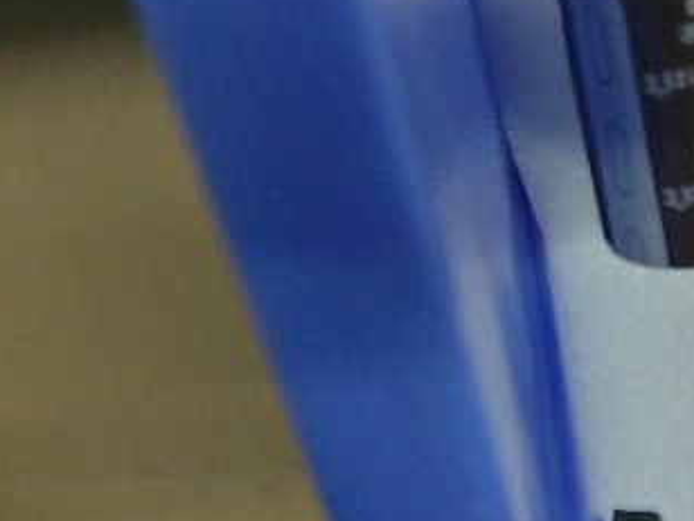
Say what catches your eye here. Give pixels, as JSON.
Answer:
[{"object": "blue wall", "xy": [417, 373]}]

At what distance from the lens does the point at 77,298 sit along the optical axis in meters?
0.307

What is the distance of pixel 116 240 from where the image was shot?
0.975ft

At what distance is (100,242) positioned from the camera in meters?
0.298

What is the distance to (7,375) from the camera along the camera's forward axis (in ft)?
1.054

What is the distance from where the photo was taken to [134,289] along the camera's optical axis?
30.4cm

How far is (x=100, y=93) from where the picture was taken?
0.277 m

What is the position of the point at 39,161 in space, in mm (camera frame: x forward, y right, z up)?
(288, -80, 26)

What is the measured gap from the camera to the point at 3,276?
0.306 metres

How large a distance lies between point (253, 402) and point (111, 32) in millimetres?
115

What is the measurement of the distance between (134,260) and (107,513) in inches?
3.63

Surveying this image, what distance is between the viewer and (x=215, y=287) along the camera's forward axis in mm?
302

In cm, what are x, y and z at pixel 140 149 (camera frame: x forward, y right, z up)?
(28.4, -5.4, 2.9)
